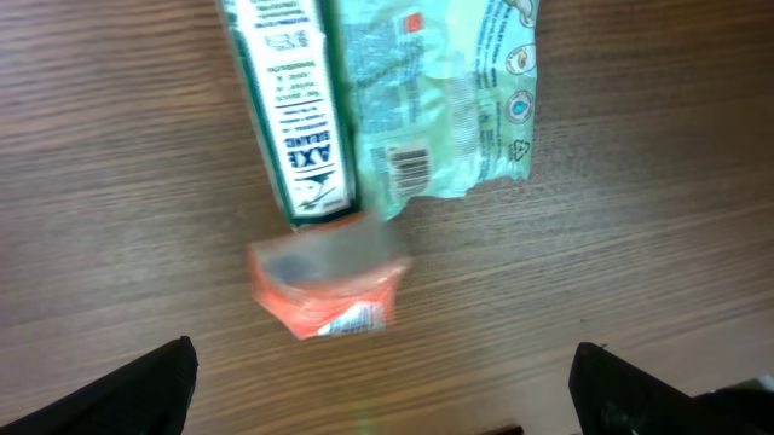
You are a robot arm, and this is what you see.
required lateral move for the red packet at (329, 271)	left
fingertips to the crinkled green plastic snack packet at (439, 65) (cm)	10
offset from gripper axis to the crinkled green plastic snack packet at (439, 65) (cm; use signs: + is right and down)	(2, -6)
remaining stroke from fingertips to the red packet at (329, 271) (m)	0.05
